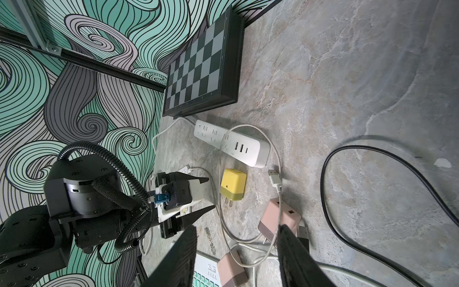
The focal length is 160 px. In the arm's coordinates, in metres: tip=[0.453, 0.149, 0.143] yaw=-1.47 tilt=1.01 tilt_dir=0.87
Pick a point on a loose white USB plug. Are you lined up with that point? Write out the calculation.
Loose white USB plug: at (273, 177)
Where the gripper would land if lowered vertically: (324, 206)
Gap right in the picture: about -0.061 m
Gap up in the picture: about 0.029 m
Picture right, in the arm's axes = (cos(yaw), sin(yaw)) = (cos(-1.47), sin(-1.47)) = (0.101, -0.995)
Picture up, in the arm's axes = (-sin(yaw), cos(yaw)) = (0.995, 0.101)
Move = gap right * picture right + gap up * picture up = -0.061 * (0.101, -0.995) + 0.029 * (0.995, 0.101) = (0.023, 0.064) m
Target = tip + move = (0.453, 0.149) + (0.023, 0.064) = (0.476, 0.213) m
Length of the move = sqrt(0.023^2 + 0.064^2) = 0.068 m
Lined up (within 0.02 m)? 0.068 >= 0.02, so no
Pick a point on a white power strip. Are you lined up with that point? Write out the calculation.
White power strip: at (233, 144)
Where the gripper would land if lowered vertically: (324, 206)
Gap right in the picture: about -0.135 m
Gap up in the picture: about 0.083 m
Picture right, in the arm's axes = (cos(yaw), sin(yaw)) = (cos(-1.47), sin(-1.47)) = (0.101, -0.995)
Picture up, in the arm's axes = (-sin(yaw), cos(yaw)) = (0.995, 0.101)
Move = gap right * picture right + gap up * picture up = -0.135 * (0.101, -0.995) + 0.083 * (0.995, 0.101) = (0.069, 0.143) m
Target = tip + move = (0.453, 0.149) + (0.069, 0.143) = (0.522, 0.292) m
Length of the move = sqrt(0.069^2 + 0.143^2) = 0.159 m
Lined up (within 0.02 m)? 0.159 >= 0.02, so no
